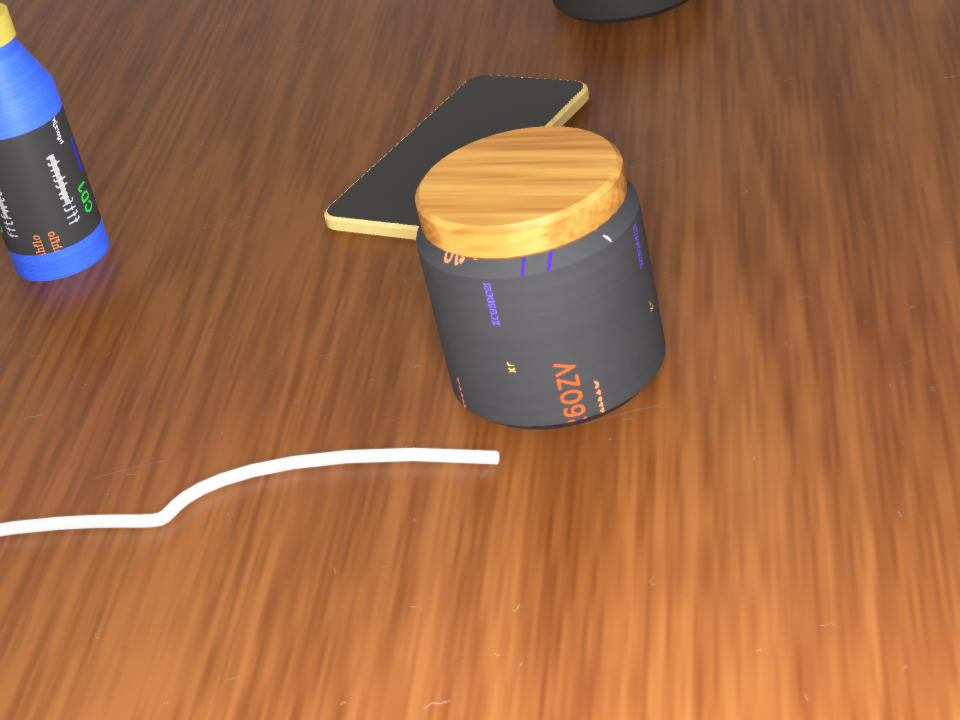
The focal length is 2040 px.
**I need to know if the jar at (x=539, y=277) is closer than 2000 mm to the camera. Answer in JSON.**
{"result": true}

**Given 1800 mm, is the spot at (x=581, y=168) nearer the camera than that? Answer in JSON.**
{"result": true}

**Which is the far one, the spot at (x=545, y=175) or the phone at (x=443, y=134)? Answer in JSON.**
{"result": "phone at (x=443, y=134)"}

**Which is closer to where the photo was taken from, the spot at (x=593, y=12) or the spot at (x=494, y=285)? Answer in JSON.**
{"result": "spot at (x=494, y=285)"}

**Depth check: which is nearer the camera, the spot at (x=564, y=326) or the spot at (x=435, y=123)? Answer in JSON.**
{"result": "spot at (x=564, y=326)"}

